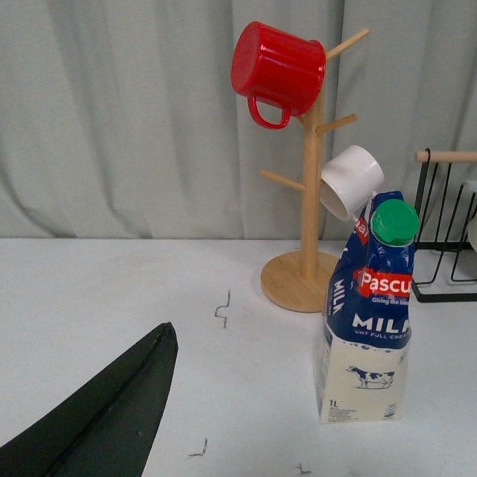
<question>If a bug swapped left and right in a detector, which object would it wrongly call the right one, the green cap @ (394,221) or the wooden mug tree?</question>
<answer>the wooden mug tree</answer>
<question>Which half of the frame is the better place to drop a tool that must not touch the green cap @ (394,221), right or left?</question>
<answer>left</answer>
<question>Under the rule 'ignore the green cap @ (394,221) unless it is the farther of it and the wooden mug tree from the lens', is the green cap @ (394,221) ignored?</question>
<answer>yes</answer>
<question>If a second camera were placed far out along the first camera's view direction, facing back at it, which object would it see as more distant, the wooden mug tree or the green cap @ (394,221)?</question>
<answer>the green cap</answer>
